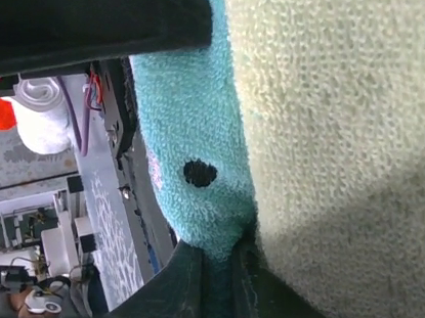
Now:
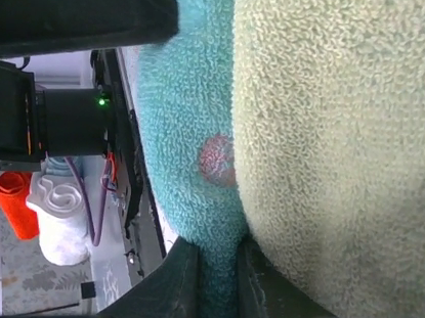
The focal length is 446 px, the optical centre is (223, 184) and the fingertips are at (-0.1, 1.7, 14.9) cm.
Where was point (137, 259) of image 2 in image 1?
[133, 195]
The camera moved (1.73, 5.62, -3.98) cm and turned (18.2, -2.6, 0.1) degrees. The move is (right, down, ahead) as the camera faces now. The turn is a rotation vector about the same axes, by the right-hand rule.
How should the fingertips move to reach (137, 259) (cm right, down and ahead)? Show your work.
Match in image 1: (133, 195)
Lens distortion: small
Without the rotation = (133, 195) rotated by (-18.2, 2.6, -0.1) degrees = (149, 342)
Disparity in y = 342 - 259 = 83 px
Pixels from centre = 342 - 184 = 158 px
Depth = (focal length * move down - pixels from centre * move ahead) / disparity = (446 * 5.62 - 158 * (-3.98)) / 83 = (2506.52 - (-628.84)) / 83 = 3135.36 / 83 = 37.8 cm
Right of the camera = (x - centre x) * depth / focal length = (137 - 223) * 37.8 / 446 = -7.3 cm
Down from the camera = (y - centre y) * depth / focal length = (259 - 184) * 37.8 / 446 = 6.4 cm
Offset = (right, down, depth) - fingertips = (-7.3, 6.4, 37.8) - (-0.1, 1.7, 14.9) = (-7.2, 4.7, 22.9) cm
Between the fingers? no
